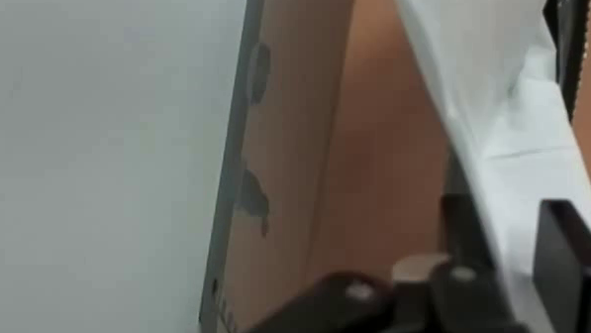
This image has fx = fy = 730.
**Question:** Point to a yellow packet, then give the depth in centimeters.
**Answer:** This photo doesn't show any yellow packet.

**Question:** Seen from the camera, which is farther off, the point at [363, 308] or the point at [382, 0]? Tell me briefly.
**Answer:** The point at [382, 0] is the more distant one.

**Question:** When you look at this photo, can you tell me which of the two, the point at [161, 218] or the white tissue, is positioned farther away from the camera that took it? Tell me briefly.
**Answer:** Looks like the point at [161, 218].

